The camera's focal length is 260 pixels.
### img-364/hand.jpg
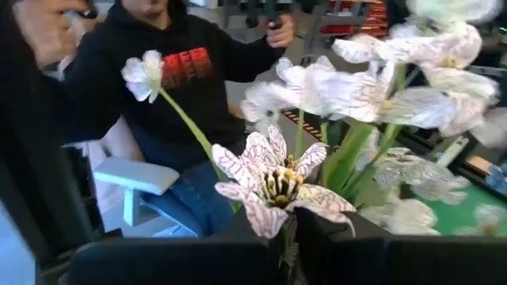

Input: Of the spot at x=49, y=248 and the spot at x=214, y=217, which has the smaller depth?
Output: the spot at x=49, y=248
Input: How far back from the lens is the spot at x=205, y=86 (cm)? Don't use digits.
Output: eighty-two centimetres
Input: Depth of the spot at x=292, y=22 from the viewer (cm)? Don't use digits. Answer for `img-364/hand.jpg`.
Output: seventy-six centimetres
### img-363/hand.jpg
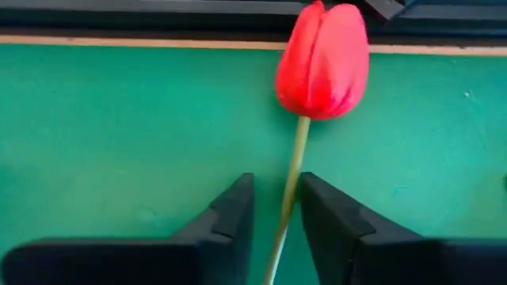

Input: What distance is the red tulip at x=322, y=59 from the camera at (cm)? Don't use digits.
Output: nine centimetres
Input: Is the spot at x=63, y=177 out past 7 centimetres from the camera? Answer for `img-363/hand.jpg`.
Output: yep
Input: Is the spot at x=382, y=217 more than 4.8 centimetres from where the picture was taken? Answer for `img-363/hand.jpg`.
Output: yep
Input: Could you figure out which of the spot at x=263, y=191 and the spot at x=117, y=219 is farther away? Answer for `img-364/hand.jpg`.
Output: the spot at x=117, y=219
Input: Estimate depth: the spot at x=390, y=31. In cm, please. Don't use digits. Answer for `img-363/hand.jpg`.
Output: eleven centimetres
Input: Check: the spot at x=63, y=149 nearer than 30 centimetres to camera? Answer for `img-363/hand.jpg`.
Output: yep
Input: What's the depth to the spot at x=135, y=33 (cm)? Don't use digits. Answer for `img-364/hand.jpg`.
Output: sixty-nine centimetres
